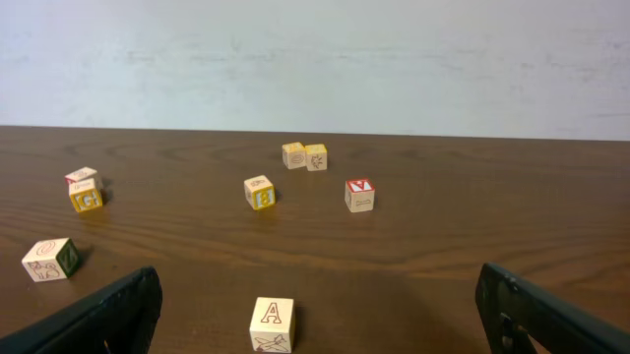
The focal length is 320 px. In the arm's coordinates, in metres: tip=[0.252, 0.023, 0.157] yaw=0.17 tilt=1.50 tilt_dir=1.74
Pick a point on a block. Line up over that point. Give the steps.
Block: at (273, 324)
Where the gripper would land: below the image
Gap right in the image ≈ -0.035 m
Gap up in the image ≈ 0.086 m
Image right, in the arm's axes = (cos(yaw), sin(yaw)) = (cos(0.17), sin(0.17)) = (0.986, 0.169)
Image up, in the arm's axes = (-sin(yaw), cos(yaw)) = (-0.169, 0.986)
Move = gap right × image right + gap up × image up = -0.035 × (0.986, 0.169) + 0.086 × (-0.169, 0.986) = (-0.049, 0.079) m
Goal = tip + move = (0.252, 0.023) + (-0.049, 0.079) = (0.203, 0.102) m
Distance to move = √((-0.049)² + 0.079²) = 0.093 m
Lined up to begin with (within 0.02 m)? 0.093 ≥ 0.02, so no
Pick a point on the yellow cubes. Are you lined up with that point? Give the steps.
Yellow cubes: at (300, 157)
Where the gripper would land: below the image
Gap right in the image ≈ -0.025 m
Gap up in the image ≈ 0.373 m
Image right, in the arm's axes = (cos(yaw), sin(yaw)) = (cos(0.17), sin(0.17)) = (0.986, 0.169)
Image up, in the arm's axes = (-sin(yaw), cos(yaw)) = (-0.169, 0.986)
Move = gap right × image right + gap up × image up = -0.025 × (0.986, 0.169) + 0.373 × (-0.169, 0.986) = (-0.088, 0.364) m
Goal = tip + move = (0.252, 0.023) + (-0.088, 0.364) = (0.164, 0.387) m
Distance to move = √((-0.088)² + 0.364²) = 0.374 m
Lined up (within 0.02 m)? 0.374 ≥ 0.02, so no
